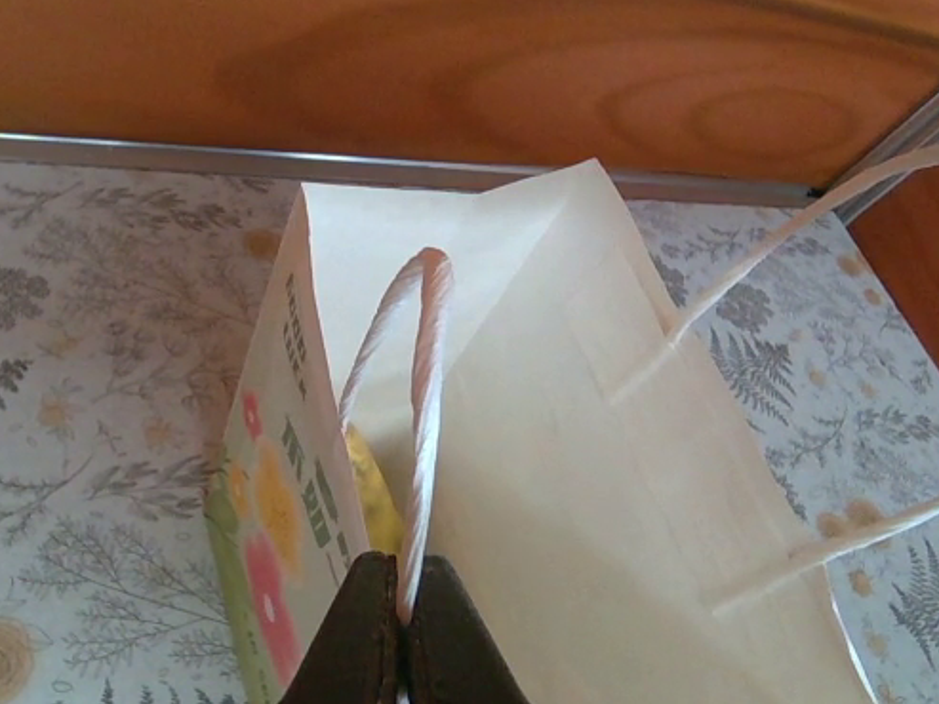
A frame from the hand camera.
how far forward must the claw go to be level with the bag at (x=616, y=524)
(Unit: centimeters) 11.7
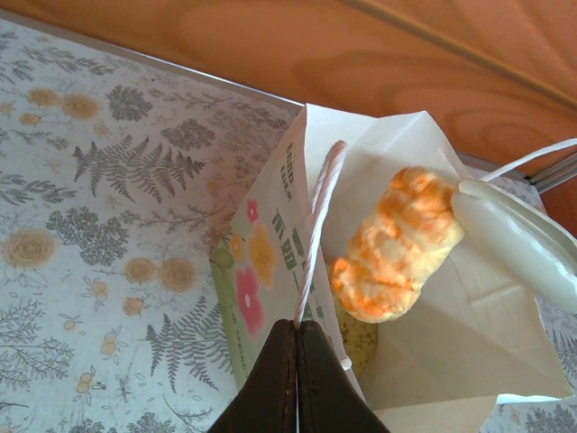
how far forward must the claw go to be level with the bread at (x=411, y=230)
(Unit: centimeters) 12.4
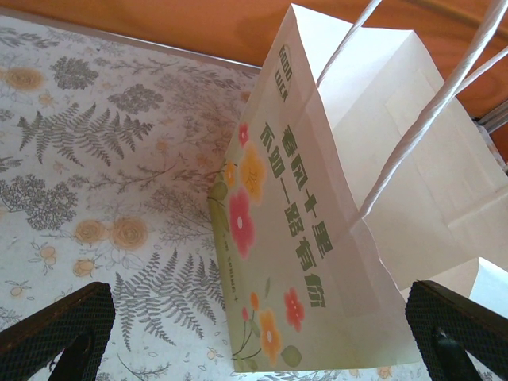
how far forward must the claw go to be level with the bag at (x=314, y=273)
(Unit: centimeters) 7.2
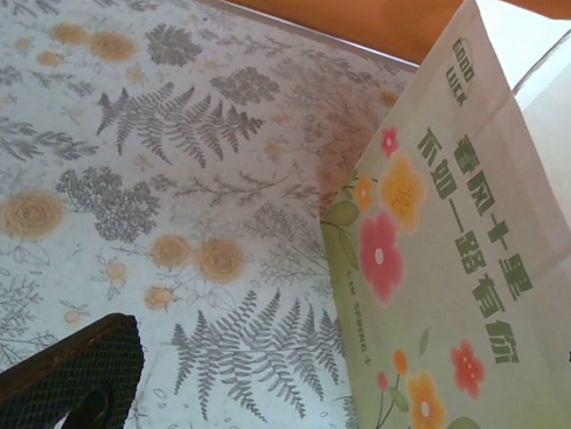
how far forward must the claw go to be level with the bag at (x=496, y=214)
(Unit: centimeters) 11.6
